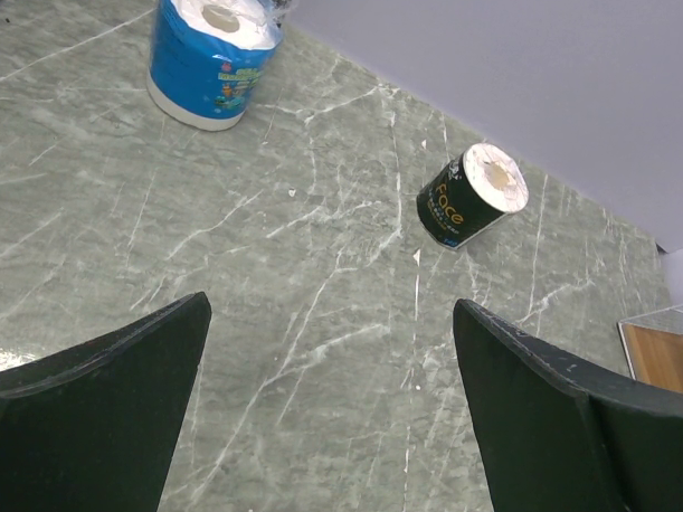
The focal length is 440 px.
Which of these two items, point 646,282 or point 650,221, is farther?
point 650,221

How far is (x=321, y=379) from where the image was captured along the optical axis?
426 millimetres

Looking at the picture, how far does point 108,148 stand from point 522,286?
0.55 metres

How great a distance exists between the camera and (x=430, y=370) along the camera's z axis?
493mm

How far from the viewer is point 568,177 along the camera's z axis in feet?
2.63

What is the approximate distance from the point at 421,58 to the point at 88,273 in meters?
0.53

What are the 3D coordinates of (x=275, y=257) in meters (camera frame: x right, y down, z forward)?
(-0.068, 0.002, 0.455)

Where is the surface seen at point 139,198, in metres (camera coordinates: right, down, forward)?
(-0.190, -0.054, 0.411)

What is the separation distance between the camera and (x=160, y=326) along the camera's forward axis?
0.12 m

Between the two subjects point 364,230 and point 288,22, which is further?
point 288,22

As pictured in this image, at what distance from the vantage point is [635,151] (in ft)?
2.38

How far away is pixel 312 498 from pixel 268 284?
198 mm

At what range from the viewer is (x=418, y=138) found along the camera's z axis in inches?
25.49

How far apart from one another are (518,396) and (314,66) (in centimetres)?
59.2

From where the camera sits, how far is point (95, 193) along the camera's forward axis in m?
0.39

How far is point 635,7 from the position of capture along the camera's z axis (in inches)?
21.04

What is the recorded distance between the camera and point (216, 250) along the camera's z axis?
427 millimetres

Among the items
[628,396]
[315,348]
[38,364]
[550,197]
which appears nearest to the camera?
[628,396]

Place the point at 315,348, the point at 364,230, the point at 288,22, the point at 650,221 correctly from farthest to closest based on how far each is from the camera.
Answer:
the point at 650,221
the point at 288,22
the point at 364,230
the point at 315,348

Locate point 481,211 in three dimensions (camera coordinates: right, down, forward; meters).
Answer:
(0.165, -0.052, 0.513)

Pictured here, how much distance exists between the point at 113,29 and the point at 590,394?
0.56m

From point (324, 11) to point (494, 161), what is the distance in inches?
12.31
